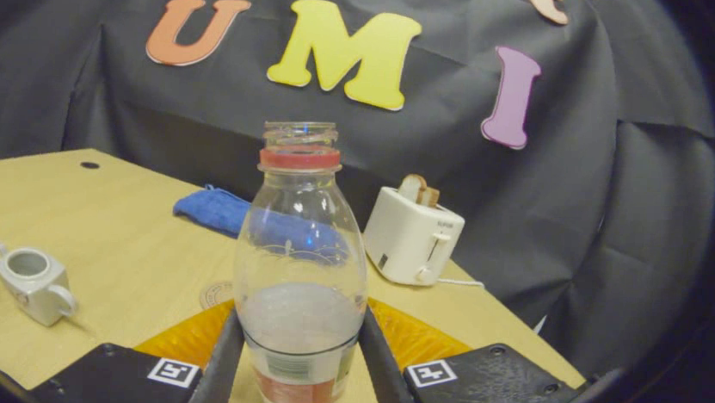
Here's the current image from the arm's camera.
Input: What distance is the spot at pixel (479, 220) from the camera at? Give it in centimeters.
Output: I'd say 67.6 centimetres.
Input: What distance is the spot at pixel (270, 318) from the camera at? Give it in centimeters.
Output: I'd say 9.5 centimetres.
Input: What distance is the spot at pixel (395, 257) from the camera at? Give it in centimeters.
Output: I'd say 47.1 centimetres.
Input: What distance is the bottle at (299, 266) from the camera at? Give it in centimeters.
Output: I'd say 9.4 centimetres.
Input: What distance is the spot at pixel (314, 260) from the camera at? Give it in centimeters.
Output: I'd say 9.5 centimetres.
Input: What distance is the spot at pixel (350, 345) from the camera at? Give it in centimeters.
Output: I'd say 11.3 centimetres.
Input: Checking: how far is the spot at pixel (314, 260) from the bottle at (299, 266)? Give it in centimeters.
Output: It's about 0.6 centimetres.
Input: what's the real distance the spot at pixel (376, 263) to the spot at pixel (395, 257)
Give it in centimeters.
Output: My estimate is 5.9 centimetres.
